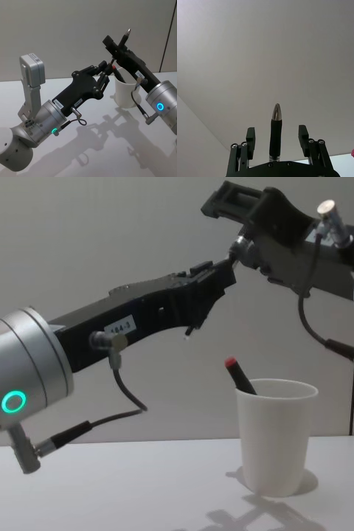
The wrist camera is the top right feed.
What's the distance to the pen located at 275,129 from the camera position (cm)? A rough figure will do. Its depth is about 15 centimetres.
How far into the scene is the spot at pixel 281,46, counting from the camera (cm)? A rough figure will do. Roughly 36 centimetres from the viewpoint.
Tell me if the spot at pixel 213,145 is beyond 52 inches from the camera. No
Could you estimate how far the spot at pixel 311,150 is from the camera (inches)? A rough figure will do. The camera is 5 inches from the spot at pixel 311,150.
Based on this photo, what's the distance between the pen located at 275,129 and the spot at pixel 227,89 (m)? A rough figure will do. 0.43 metres or so.
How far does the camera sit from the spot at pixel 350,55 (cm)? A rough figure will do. Estimated at 29 centimetres.
